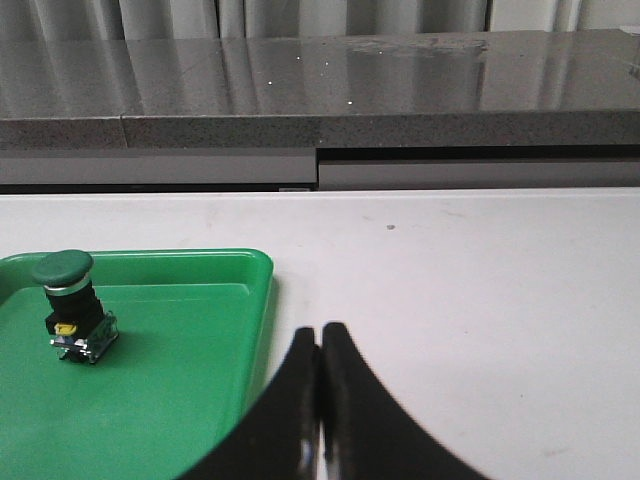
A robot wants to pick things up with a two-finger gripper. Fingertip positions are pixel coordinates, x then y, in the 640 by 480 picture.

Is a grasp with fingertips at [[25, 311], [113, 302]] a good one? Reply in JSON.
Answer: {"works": true}

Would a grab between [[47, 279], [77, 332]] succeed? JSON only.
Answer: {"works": true}

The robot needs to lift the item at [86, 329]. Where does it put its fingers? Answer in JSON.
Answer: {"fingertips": [[25, 317], [118, 286]]}

